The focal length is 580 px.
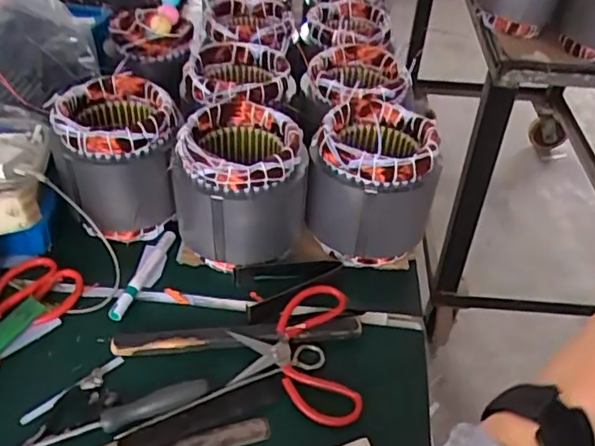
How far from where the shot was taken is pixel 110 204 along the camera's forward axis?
688 mm

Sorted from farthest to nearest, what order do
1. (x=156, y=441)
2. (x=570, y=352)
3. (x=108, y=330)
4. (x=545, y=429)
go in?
(x=108, y=330) → (x=156, y=441) → (x=570, y=352) → (x=545, y=429)

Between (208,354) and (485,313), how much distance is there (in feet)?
3.223

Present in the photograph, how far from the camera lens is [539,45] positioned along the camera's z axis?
108.6cm

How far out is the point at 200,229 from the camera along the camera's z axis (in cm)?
74.4

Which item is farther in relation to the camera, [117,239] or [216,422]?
[117,239]

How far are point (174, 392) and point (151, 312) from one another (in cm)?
10.6

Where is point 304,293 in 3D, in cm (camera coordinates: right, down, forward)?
(0.8, 8.0, 65.6)

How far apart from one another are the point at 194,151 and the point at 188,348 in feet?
0.678

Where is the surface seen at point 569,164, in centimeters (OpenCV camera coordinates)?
(100.4, -21.7, 215.6)

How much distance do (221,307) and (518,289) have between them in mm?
1430

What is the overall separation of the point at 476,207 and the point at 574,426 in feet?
3.434

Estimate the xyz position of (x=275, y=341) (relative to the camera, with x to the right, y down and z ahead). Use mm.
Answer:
(-24, 128, 628)

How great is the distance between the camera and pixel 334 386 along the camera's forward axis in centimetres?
59.1

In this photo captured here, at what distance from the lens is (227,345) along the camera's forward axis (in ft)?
2.026

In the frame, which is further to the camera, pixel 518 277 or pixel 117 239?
pixel 518 277

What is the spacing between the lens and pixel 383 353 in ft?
2.101

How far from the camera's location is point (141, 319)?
637 millimetres

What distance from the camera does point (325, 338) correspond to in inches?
24.90

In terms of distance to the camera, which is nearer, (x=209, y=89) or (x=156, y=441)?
(x=156, y=441)

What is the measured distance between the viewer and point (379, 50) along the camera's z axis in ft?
2.856

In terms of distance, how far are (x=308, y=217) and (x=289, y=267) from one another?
0.064 meters

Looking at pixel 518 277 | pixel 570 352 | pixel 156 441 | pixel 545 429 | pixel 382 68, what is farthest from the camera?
pixel 518 277
